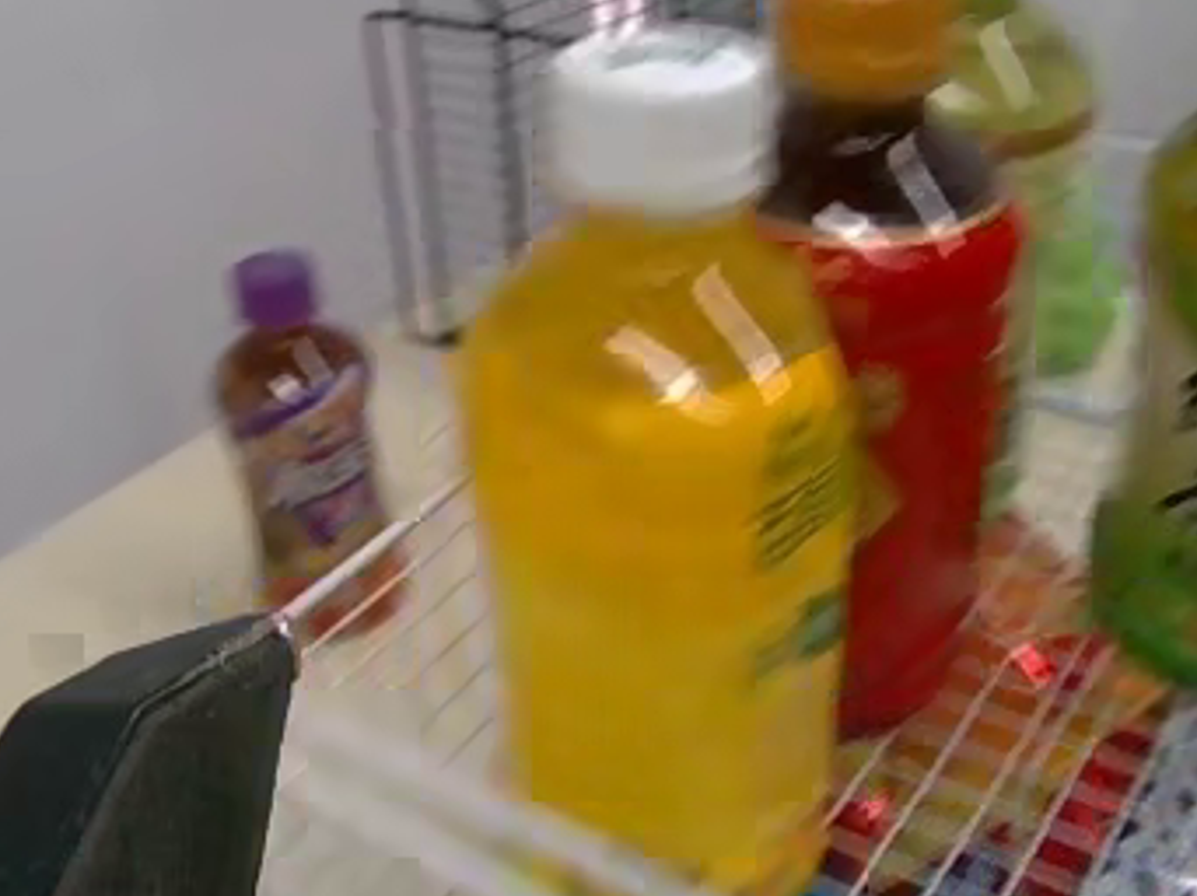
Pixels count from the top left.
Q1. Does the white cap located at [663, 110] measure less than 0.015 m from side to side? (Y/N)
A1. N

Q2. I need to know which is nearer the camera, the purple-capped bottle located at [299, 372] or the white cap located at [663, 110].
A2. white cap

